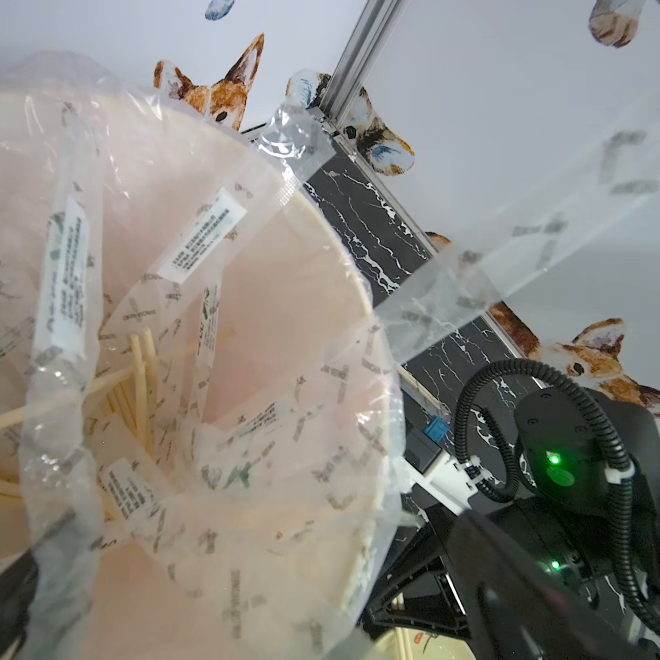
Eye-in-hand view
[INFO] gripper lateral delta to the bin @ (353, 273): Right by 3.0cm
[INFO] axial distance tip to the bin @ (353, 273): 7.2cm
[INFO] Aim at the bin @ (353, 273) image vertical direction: Up
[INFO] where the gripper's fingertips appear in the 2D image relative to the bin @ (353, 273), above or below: Below
